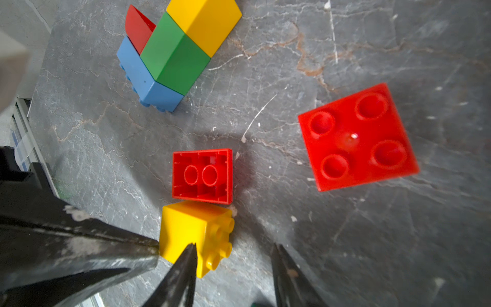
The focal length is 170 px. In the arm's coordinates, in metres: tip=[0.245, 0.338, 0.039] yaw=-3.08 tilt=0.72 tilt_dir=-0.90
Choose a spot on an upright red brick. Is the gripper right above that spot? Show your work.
Upright red brick: pixel (357, 137)
Where the gripper would land: (254, 236)
Offset right in the image ~ 0.055 m
Offset up in the image ~ 0.052 m
Image right, in the arm's axes = (cos(yaw), sin(yaw)) = (cos(-3.08), sin(-3.08)) = (-0.998, -0.062)
Image up, in the arm's axes = (-sin(yaw), cos(yaw)) = (0.062, -0.998)
Move = offset right * image right + offset up * image up = 0.055 * (-0.998, -0.062) + 0.052 * (0.062, -0.998) = (-0.052, -0.055) m
Goal = tip + move = (0.245, 0.338) + (-0.052, -0.055) = (0.193, 0.283) m
Length of the move = sqrt((-0.052)**2 + (-0.055)**2) = 0.076 m
Lined up (within 0.02 m)? 0.076 >= 0.02, so no
